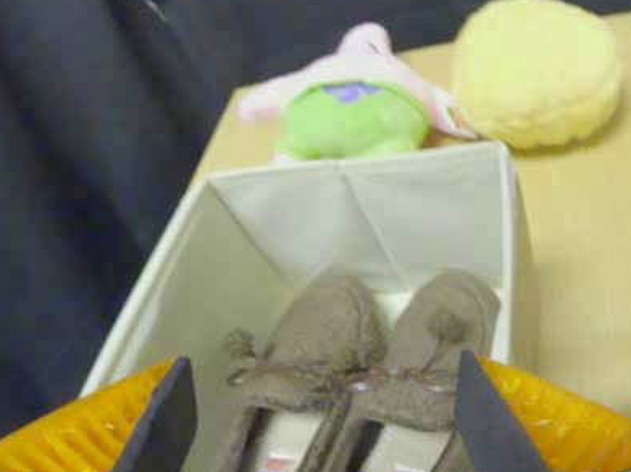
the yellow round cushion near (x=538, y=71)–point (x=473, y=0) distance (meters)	0.384
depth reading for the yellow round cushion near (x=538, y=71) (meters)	0.394
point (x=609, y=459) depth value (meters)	0.086
